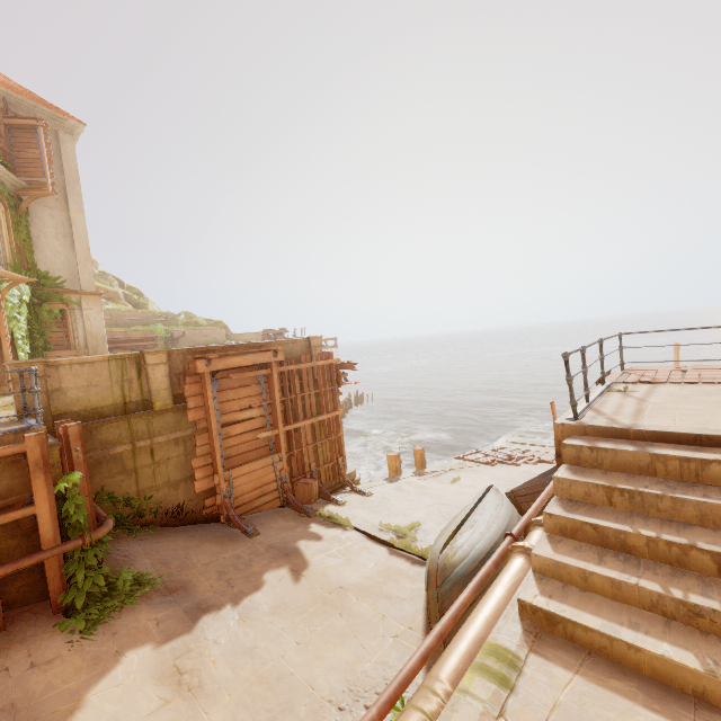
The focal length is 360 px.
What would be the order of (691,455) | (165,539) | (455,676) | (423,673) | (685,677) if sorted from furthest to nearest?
1. (165,539)
2. (423,673)
3. (691,455)
4. (455,676)
5. (685,677)

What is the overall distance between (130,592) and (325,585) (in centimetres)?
346

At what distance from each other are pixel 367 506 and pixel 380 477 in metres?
10.6

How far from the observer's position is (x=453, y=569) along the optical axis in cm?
594

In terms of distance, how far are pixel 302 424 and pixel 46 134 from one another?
17.7m

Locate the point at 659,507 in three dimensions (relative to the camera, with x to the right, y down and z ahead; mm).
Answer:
(3178, 1562, 3830)

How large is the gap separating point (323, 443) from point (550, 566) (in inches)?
378

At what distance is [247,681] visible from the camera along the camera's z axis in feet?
16.5

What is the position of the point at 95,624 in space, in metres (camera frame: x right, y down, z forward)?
(-4.18, 4.17, 5.68)

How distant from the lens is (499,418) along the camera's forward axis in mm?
33438

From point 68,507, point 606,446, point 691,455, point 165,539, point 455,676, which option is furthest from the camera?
point 165,539

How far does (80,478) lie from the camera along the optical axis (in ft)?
20.8

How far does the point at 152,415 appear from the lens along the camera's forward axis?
349 inches

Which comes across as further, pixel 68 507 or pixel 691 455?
pixel 68 507

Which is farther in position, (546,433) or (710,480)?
(546,433)

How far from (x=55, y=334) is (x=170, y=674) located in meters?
17.4

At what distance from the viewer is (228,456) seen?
33.1 feet

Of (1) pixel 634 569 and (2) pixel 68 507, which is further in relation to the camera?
(2) pixel 68 507

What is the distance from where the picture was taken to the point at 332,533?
9000mm

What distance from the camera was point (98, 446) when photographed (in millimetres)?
8047

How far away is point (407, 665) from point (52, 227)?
22151 millimetres

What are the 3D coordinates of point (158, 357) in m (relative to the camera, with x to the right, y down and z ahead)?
(-5.05, -0.07, 9.00)

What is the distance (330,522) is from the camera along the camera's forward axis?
9.96 meters
